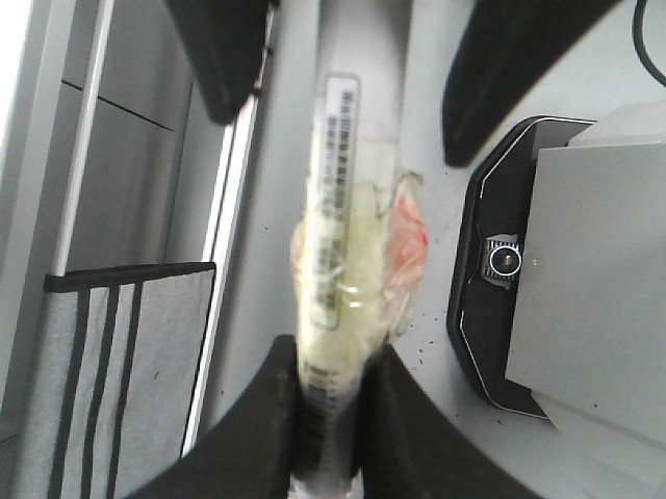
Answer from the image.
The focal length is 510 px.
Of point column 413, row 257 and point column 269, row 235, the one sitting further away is point column 269, row 235.
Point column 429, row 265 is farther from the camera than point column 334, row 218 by 94.5 centimeters.
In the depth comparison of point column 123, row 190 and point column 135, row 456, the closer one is point column 135, row 456.
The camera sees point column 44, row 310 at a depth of 36.3 centimeters.
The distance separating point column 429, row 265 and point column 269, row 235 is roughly 33.7 centimeters.
